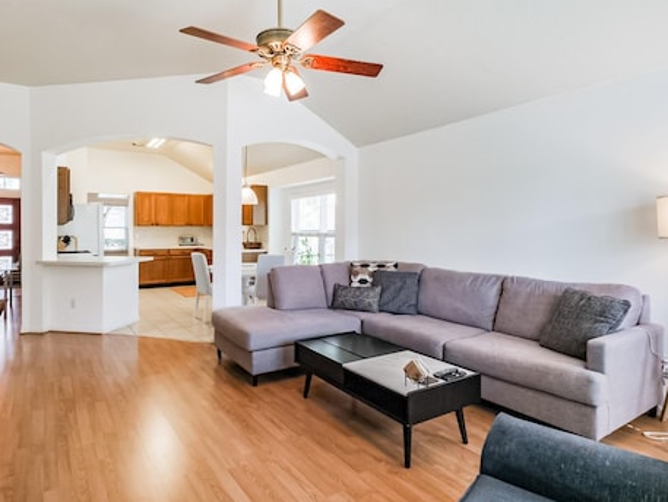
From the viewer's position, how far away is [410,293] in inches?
162

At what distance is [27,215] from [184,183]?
4.95 meters

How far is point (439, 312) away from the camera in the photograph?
13.0ft

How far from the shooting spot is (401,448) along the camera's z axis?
8.28 ft

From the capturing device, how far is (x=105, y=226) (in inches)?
334

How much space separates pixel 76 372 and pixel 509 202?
411 cm

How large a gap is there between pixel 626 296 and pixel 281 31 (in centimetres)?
277

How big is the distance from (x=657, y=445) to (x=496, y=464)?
1.86m

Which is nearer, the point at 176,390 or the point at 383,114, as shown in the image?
the point at 176,390

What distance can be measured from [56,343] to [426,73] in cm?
463

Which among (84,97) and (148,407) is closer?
(148,407)

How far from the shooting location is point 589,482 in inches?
53.6

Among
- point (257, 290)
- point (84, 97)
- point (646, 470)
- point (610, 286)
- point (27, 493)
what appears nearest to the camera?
point (646, 470)

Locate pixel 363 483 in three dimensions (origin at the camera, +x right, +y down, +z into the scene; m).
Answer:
(0.14, 1.15, 2.16)

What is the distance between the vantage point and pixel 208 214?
30.0 feet

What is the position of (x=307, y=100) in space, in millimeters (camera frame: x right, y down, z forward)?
(-324, -1795, 4890)

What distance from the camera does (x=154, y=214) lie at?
8576mm

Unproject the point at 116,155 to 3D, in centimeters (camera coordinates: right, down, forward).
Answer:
(-456, -199, 837)

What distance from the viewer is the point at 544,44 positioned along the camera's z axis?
3043 millimetres

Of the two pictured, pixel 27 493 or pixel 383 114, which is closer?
pixel 27 493

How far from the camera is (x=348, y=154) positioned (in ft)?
18.0

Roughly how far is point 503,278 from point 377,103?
7.16ft

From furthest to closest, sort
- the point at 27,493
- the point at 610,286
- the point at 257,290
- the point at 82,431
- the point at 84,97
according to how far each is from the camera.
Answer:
1. the point at 257,290
2. the point at 84,97
3. the point at 610,286
4. the point at 82,431
5. the point at 27,493
